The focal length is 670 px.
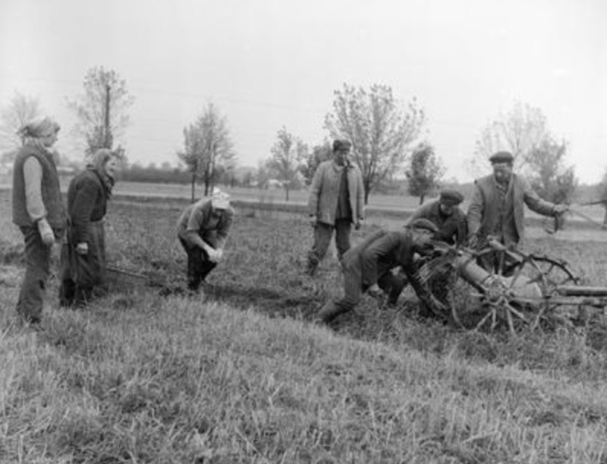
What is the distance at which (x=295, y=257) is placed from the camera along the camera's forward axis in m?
9.79

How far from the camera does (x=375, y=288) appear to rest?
7.21 m

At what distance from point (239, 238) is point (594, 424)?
29.7 ft

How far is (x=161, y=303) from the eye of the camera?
615 centimetres

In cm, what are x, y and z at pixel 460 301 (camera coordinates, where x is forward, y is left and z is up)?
(651, -152, -68)

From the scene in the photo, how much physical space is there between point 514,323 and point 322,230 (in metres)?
2.98

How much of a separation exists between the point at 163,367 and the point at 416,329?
8.22 feet

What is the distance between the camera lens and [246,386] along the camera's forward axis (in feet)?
12.6

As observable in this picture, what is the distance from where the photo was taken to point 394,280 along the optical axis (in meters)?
6.73

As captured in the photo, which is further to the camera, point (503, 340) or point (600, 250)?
point (600, 250)

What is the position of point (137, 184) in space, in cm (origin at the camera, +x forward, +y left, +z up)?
(5250, 1295, 373)

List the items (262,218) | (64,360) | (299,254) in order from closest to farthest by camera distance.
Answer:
(64,360), (299,254), (262,218)

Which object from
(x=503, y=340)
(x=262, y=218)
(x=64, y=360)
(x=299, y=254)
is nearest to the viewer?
(x=64, y=360)

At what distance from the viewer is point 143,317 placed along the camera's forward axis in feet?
18.2

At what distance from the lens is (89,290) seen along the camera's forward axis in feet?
20.2

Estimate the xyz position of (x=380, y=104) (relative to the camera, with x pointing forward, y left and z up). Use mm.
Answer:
(28266, -3238, 5360)

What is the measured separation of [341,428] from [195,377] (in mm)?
997

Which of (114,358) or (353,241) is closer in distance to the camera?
(114,358)

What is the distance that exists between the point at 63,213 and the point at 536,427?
12.2 feet

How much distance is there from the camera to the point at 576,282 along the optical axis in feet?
20.0

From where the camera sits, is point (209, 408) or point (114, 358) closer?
point (209, 408)

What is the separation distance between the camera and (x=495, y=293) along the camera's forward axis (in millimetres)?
5891

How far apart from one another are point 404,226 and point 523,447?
3080 mm
